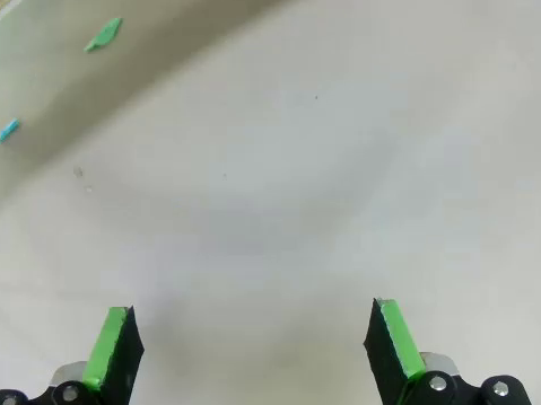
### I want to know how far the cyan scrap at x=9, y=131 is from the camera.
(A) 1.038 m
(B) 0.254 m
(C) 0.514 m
B

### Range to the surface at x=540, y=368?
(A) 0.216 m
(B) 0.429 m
A

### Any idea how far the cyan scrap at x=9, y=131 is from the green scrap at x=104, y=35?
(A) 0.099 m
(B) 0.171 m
A

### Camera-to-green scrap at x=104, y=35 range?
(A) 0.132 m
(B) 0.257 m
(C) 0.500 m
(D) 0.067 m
B

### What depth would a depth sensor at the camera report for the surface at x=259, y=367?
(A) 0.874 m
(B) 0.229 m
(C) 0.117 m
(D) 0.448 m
B

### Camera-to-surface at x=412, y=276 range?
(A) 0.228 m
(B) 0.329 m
A

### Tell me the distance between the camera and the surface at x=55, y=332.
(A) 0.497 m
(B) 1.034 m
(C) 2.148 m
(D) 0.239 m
D

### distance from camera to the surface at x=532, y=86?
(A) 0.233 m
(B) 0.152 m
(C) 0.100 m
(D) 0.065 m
A

